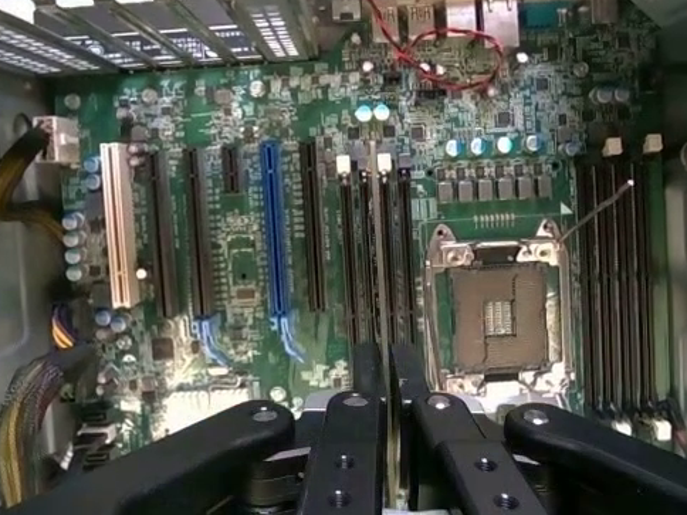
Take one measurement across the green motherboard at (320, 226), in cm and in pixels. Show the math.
Real size ≈ 31.5 cm
Edge pixels: (79, 245), (662, 200)
Size in the image = sqrt((662 - 79)^2 + (245 - 200)^2) = 585 px
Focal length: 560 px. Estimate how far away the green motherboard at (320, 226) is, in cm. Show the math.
Distance from the camera = focal length * real size / size in the image = 560 * 31.5 / 585 = 30.2 cm
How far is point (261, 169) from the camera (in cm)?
29.3
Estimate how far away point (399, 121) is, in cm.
29.7
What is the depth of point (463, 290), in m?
0.30
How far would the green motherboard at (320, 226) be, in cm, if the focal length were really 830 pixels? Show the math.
Distance from the camera = focal length * real size / size in the image = 830 * 31.5 / 585 = 44.7 cm
